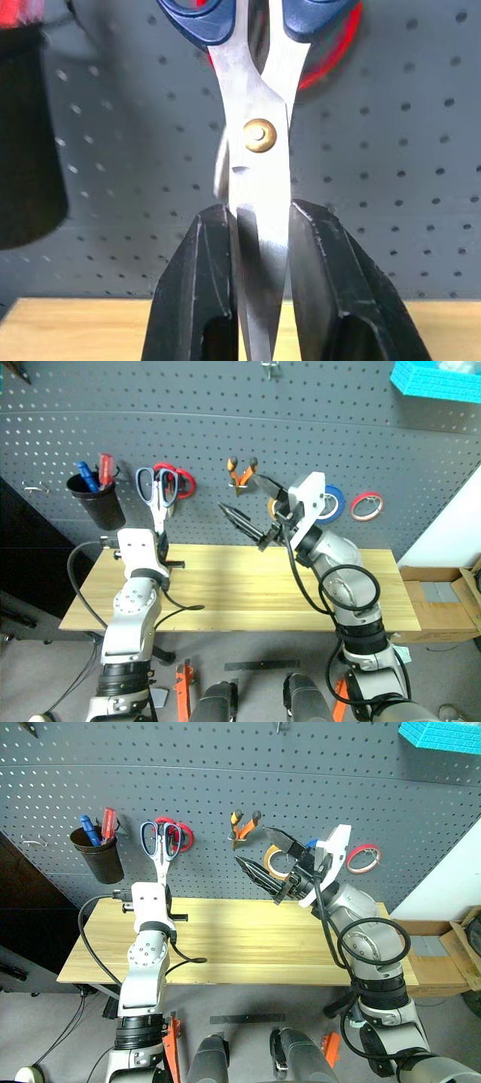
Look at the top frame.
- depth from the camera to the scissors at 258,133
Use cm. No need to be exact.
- Roughly 10 cm.
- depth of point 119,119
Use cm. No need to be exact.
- Roughly 25 cm.
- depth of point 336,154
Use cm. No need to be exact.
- Roughly 25 cm.
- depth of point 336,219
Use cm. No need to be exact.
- Roughly 9 cm.
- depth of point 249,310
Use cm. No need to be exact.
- Roughly 10 cm.
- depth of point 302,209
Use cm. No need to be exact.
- Roughly 9 cm.
